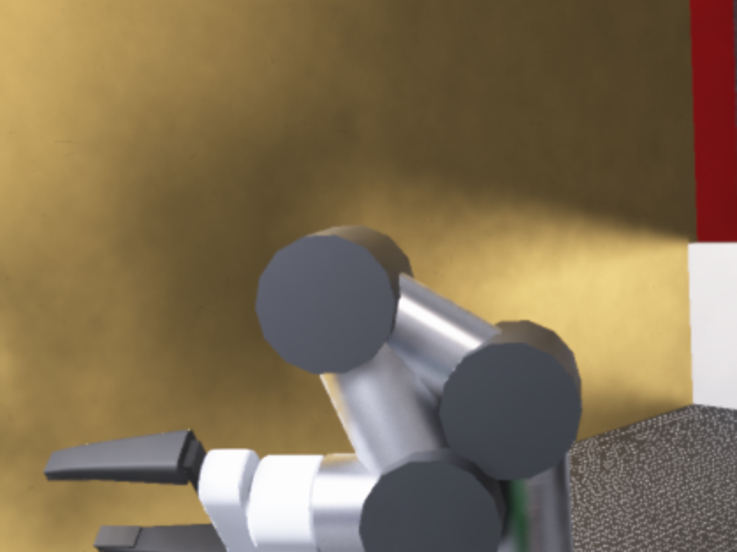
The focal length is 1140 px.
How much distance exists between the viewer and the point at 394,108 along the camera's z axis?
44.55 inches

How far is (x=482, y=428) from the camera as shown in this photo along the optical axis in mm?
652

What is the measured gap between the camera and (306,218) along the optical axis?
1.068m

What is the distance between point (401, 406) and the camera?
662mm

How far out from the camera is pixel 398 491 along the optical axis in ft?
2.102

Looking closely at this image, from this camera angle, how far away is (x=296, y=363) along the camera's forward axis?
66.8 centimetres

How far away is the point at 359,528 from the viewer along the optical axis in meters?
0.647
